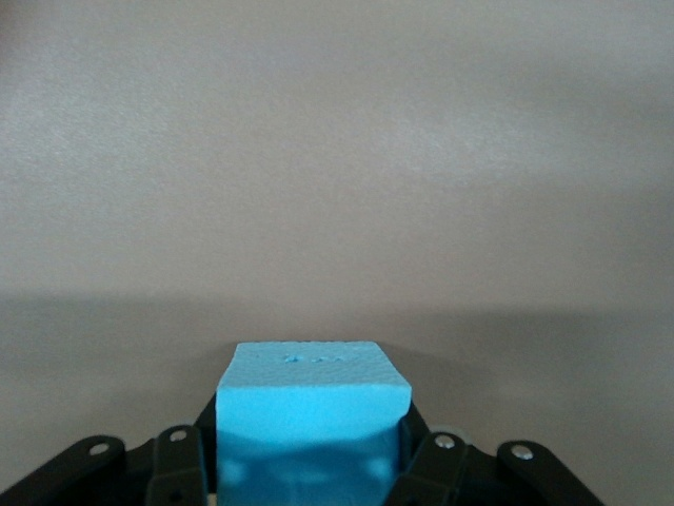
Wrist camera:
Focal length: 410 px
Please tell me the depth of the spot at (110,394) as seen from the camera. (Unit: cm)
Approx. 17.7 centimetres
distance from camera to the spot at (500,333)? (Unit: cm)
Approx. 18.8 centimetres
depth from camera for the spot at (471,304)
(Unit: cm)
Approx. 18.6 centimetres
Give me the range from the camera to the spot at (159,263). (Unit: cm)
Approx. 17.5 centimetres
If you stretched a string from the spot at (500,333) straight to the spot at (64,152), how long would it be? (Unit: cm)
Approx. 20.6 centimetres
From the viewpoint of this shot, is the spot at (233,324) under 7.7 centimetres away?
No
